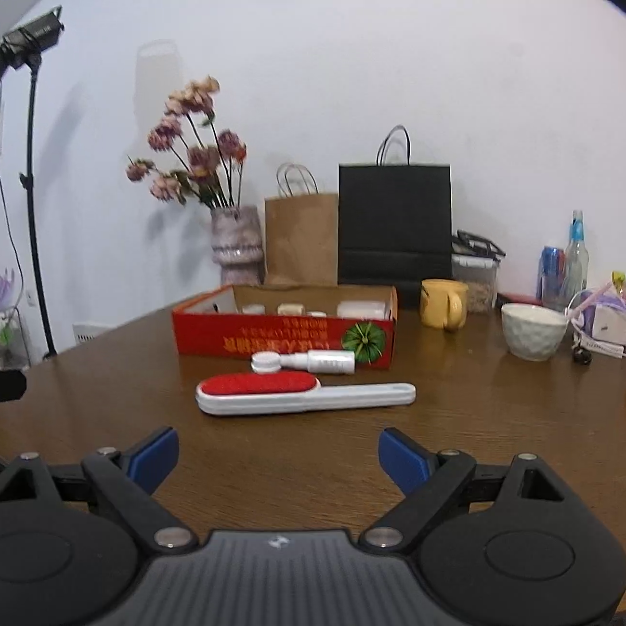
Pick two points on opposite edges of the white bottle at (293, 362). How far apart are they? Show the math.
Physical size ≈ 13.5 cm
Edge pixels: (252, 362), (355, 362)
Size in the image = 355 - 252 = 103 px
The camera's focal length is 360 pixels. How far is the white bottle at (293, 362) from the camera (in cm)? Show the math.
Depth = focal length × physical size / size in the image = 360 × 13.5 / 103 = 47.2 cm
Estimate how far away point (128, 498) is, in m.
0.07
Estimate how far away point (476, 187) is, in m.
0.70
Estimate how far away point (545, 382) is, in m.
0.39
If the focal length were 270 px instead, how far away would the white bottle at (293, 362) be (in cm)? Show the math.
Depth = focal length × physical size / size in the image = 270 × 13.5 / 103 = 35.4 cm
